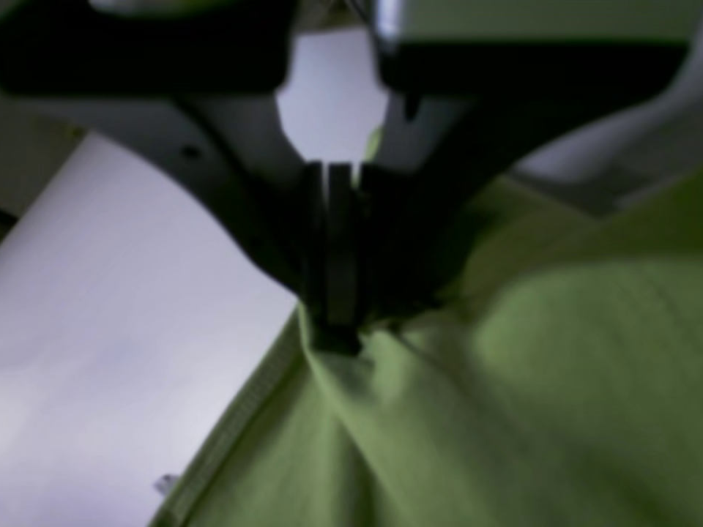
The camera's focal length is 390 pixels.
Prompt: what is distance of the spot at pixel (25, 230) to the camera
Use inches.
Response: Roughly 21.8 inches from the viewpoint.

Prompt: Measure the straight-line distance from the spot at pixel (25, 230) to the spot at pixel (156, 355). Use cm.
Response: I'd say 54.2 centimeters.

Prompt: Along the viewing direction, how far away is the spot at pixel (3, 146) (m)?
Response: 1.457 meters or so.

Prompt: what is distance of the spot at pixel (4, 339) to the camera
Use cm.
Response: Depth: 34.2 centimeters.

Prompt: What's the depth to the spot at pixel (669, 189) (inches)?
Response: Estimated at 3.4 inches.

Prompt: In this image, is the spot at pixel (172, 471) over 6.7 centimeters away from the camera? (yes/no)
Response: yes

